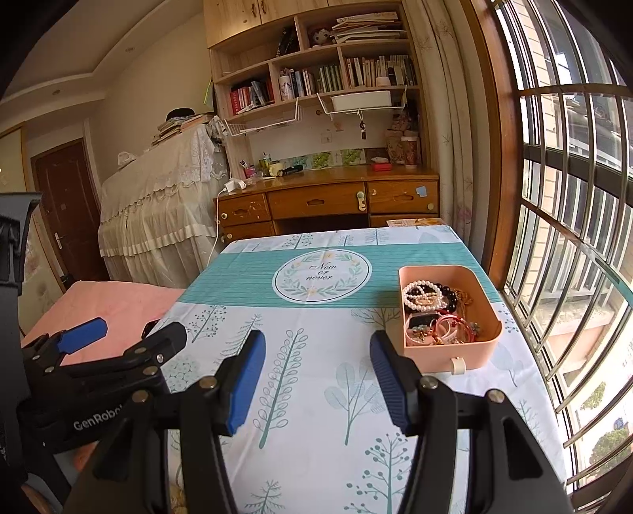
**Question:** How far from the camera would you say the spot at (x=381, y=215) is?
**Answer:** The spot at (x=381, y=215) sits about 1083 millimeters away.

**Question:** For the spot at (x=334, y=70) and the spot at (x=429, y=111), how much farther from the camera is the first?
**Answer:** Roughly 183 millimeters.

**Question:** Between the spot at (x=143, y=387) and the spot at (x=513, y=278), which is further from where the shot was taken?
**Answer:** That's the spot at (x=513, y=278).

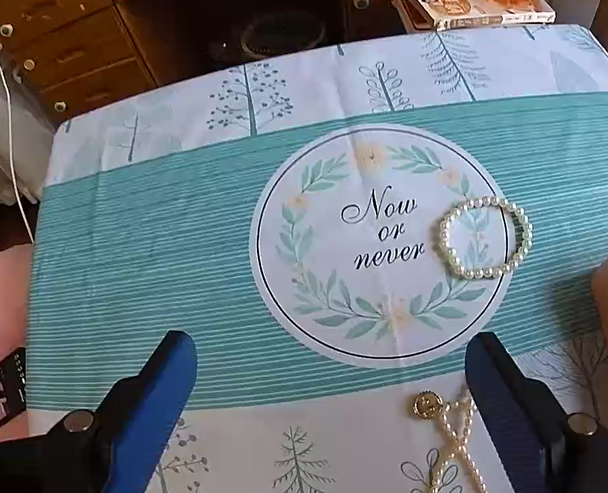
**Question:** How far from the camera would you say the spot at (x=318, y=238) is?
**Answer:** The spot at (x=318, y=238) sits about 317 millimeters away.

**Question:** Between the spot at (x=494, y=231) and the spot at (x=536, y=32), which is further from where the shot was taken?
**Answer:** That's the spot at (x=536, y=32).

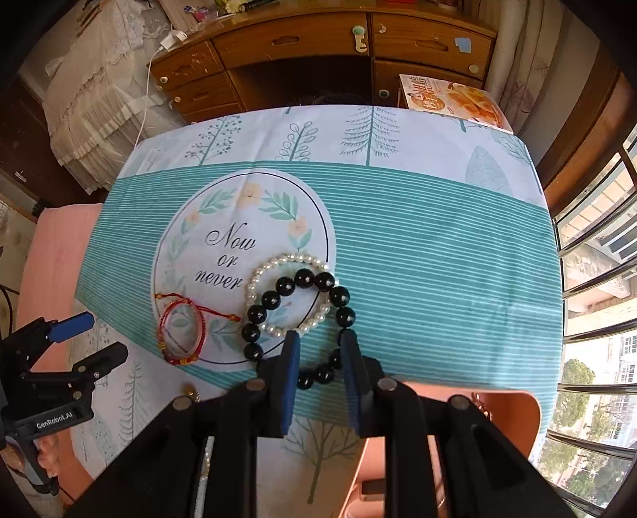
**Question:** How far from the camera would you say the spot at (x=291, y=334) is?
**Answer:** The spot at (x=291, y=334) sits about 117 millimeters away.

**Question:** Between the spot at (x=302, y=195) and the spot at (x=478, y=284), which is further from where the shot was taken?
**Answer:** That's the spot at (x=302, y=195).

